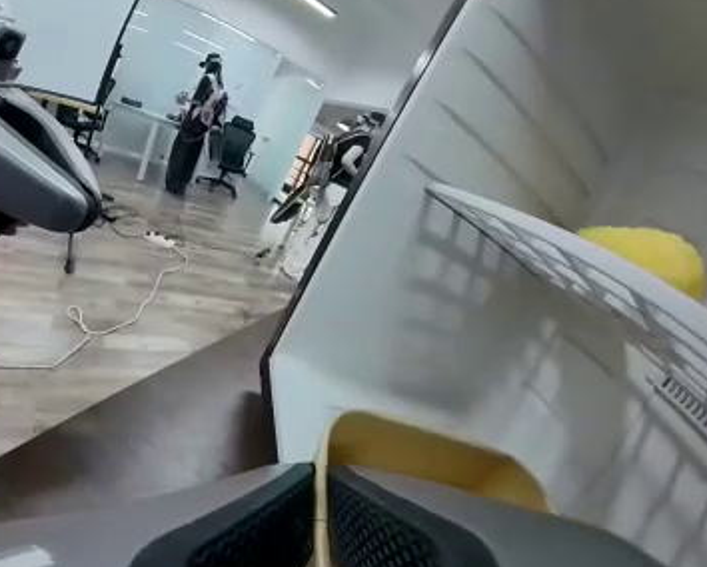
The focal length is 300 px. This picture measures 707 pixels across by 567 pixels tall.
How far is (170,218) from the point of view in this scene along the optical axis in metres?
2.414

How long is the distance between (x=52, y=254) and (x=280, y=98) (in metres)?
4.089

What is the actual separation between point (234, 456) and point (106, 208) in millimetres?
2663

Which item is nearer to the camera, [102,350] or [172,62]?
[102,350]

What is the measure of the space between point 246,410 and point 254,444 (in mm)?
36

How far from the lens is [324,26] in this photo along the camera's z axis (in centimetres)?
381.8

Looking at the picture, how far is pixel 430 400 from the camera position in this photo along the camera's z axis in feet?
0.945

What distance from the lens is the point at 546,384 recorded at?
0.241 metres

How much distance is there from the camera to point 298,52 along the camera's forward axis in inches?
154.40

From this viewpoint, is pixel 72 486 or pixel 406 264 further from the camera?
pixel 406 264

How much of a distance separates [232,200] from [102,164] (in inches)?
68.09

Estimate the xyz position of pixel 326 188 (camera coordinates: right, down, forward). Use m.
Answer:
(-0.196, -0.719, 2.230)

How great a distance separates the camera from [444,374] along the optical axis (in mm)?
281

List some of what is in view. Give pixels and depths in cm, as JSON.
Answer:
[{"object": "container", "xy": [434, 458], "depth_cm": 15.2}]

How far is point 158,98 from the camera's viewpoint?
3.281 m

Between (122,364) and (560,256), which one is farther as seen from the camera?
(122,364)

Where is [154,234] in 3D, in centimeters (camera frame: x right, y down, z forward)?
(-148.9, -39.3, 199.3)

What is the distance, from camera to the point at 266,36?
3.621m
